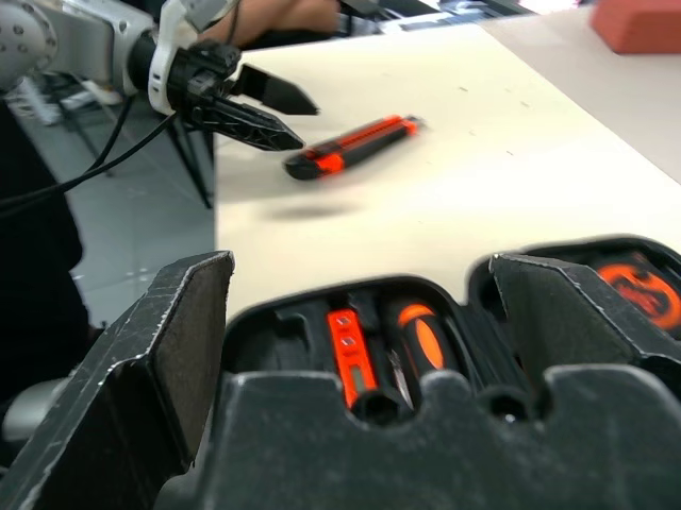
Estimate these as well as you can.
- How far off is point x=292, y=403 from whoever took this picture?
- 50 millimetres
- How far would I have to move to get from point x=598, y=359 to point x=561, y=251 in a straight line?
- 228 millimetres
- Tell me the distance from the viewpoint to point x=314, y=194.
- 375 millimetres
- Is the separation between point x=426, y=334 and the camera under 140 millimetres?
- no
